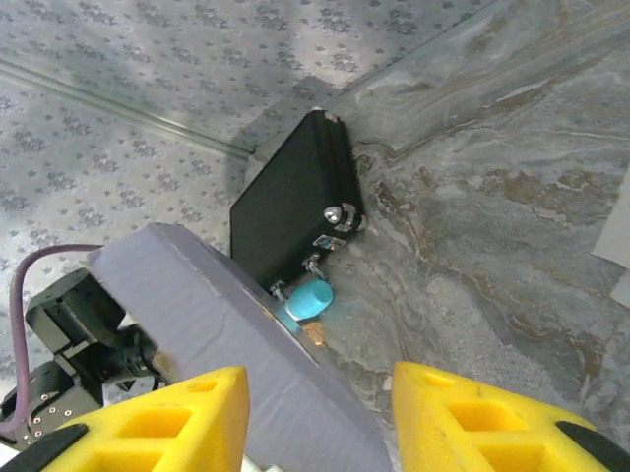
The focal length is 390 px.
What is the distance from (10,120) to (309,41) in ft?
1.901

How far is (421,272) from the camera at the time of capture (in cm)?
41.9

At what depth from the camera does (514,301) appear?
1.079ft

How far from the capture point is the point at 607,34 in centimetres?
31.4

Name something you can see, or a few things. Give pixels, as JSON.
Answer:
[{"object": "raised box panel", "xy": [217, 324]}]

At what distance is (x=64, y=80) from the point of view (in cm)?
73.5

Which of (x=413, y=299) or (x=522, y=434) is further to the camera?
(x=413, y=299)

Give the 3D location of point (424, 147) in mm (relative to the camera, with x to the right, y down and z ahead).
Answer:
(129, -105, 456)

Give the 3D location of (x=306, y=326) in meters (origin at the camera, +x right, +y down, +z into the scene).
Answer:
(-0.014, 0.129, 0.547)

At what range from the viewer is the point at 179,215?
2.840 ft

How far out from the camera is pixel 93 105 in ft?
2.557

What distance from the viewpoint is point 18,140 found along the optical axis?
2.320 ft

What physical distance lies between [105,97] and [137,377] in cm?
63.1

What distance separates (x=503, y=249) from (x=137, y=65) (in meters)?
0.659

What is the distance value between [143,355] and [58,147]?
0.576 m

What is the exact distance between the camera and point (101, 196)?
2.557ft

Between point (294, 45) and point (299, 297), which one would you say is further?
point (294, 45)

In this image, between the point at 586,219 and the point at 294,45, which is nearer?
the point at 586,219
